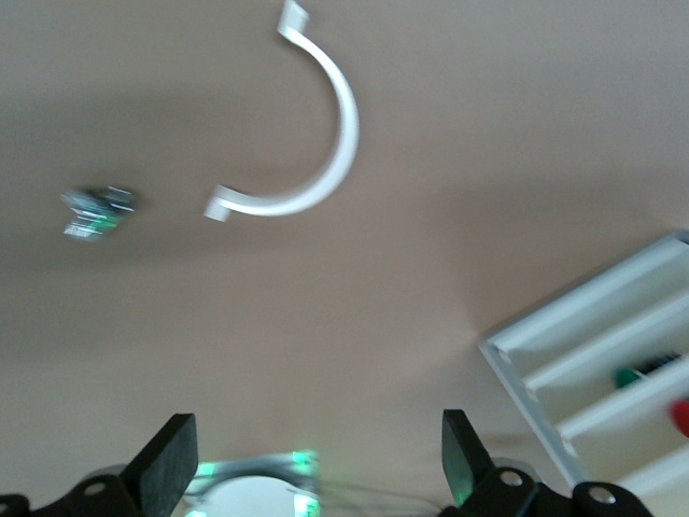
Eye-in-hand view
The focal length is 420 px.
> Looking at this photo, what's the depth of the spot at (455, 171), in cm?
Around 42.1 centimeters.
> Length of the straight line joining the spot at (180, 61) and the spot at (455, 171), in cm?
Around 27.0 centimeters.
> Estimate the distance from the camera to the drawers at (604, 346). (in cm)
Around 44.4 centimeters.
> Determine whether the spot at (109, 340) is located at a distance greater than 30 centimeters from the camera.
Yes.
